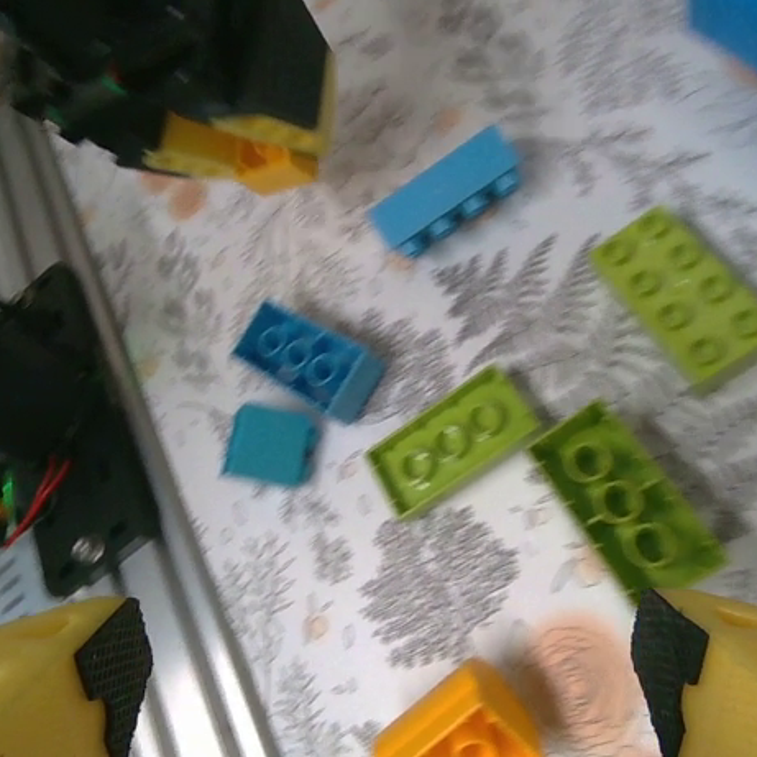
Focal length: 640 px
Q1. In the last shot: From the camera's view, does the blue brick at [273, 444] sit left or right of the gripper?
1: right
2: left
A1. 2

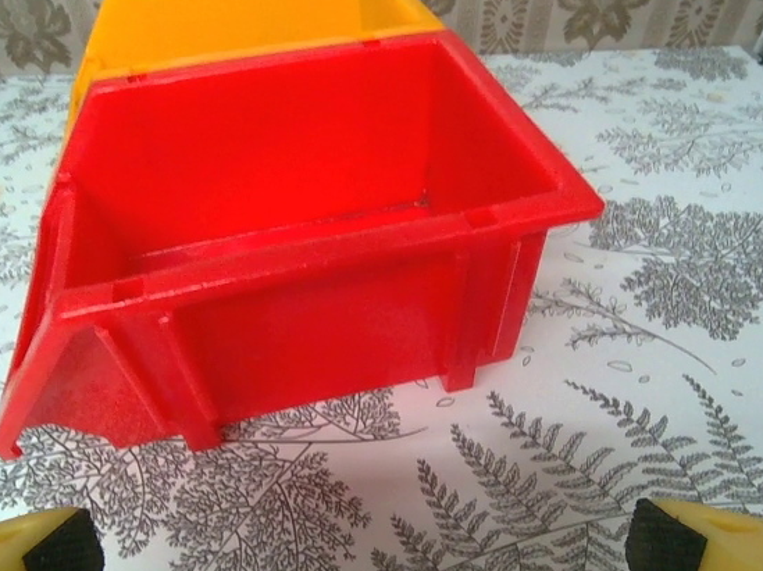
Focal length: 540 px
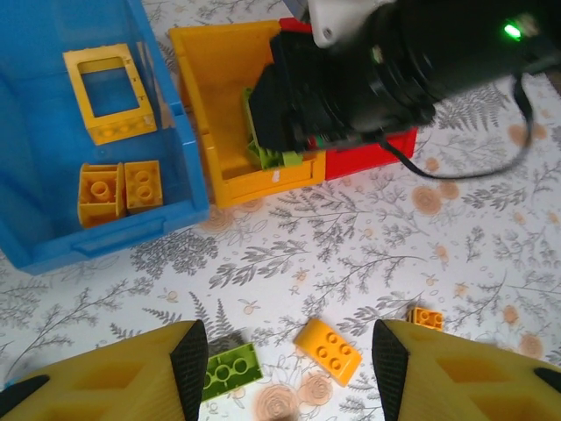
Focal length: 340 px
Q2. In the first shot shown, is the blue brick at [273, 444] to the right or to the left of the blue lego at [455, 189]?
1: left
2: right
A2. 1

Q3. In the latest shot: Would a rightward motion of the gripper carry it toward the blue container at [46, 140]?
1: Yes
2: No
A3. 2

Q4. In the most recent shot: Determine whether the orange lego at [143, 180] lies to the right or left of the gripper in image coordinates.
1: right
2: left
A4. 2

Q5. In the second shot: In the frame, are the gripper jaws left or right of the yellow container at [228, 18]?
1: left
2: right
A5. 2

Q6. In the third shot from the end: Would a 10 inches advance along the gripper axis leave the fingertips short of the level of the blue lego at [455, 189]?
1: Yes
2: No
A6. 2

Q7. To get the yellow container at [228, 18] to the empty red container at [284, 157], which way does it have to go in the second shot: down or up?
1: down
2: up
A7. 1

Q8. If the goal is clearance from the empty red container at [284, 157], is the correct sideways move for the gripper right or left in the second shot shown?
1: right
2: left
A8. 1

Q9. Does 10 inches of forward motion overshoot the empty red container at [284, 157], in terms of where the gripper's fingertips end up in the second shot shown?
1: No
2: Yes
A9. 2

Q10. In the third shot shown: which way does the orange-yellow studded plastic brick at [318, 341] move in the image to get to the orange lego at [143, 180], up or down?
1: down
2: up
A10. 2

